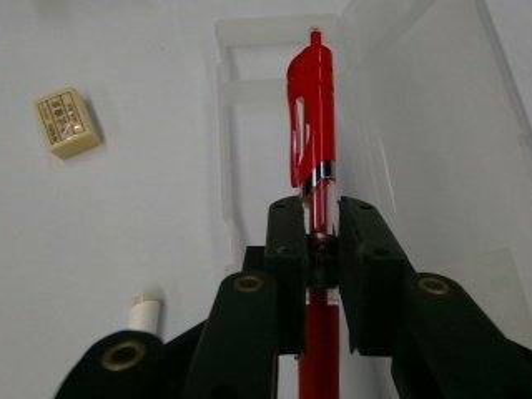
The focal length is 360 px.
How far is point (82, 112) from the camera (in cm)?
19.1
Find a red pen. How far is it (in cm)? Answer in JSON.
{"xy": [310, 72], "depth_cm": 9.8}
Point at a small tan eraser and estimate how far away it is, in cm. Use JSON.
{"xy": [62, 113], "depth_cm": 19.0}
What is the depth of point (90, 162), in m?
0.195
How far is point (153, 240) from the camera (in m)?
0.182
